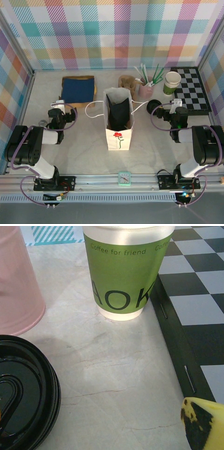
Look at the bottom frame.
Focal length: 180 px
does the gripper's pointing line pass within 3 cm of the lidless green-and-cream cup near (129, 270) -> no
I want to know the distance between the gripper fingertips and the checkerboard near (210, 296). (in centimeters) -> 16.6 cm
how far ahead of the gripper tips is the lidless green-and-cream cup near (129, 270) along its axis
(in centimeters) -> 10.4 cm
